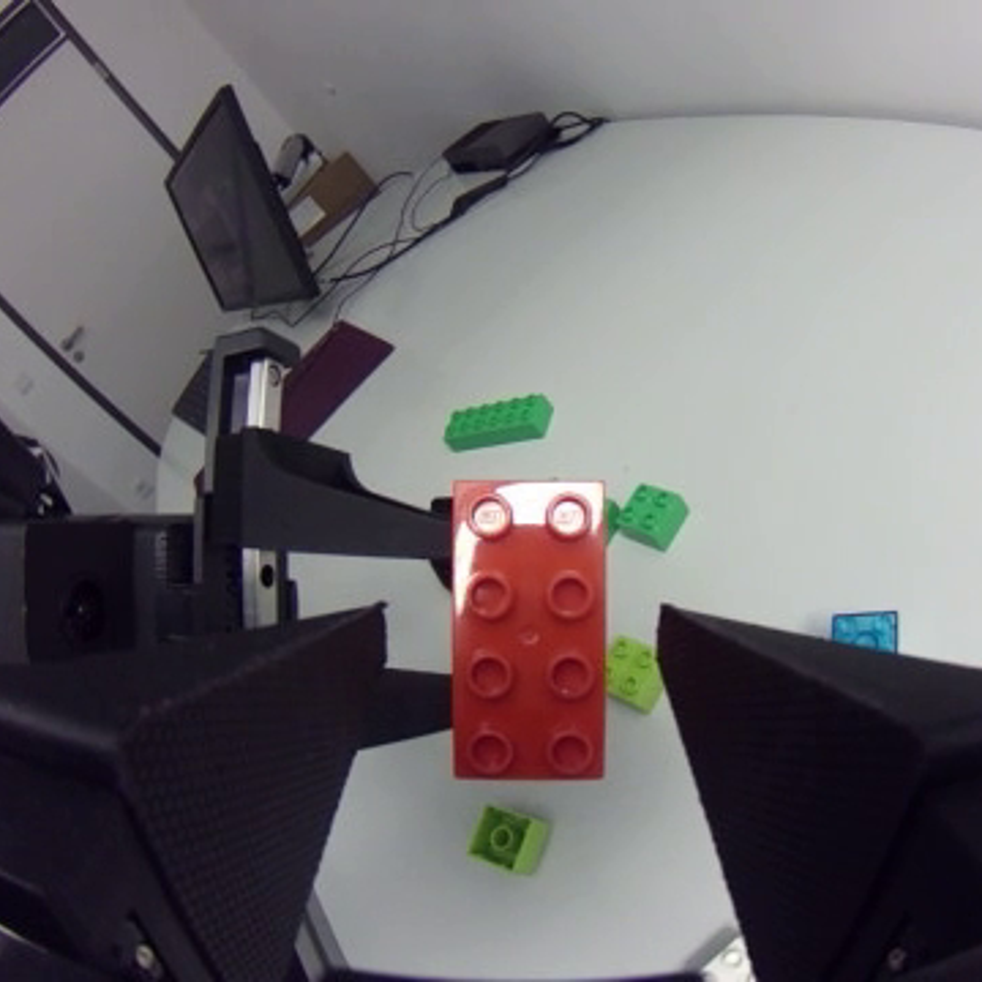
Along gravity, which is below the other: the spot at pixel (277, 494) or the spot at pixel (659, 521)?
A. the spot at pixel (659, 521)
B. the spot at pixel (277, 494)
A
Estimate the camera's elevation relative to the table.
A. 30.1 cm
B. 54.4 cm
A
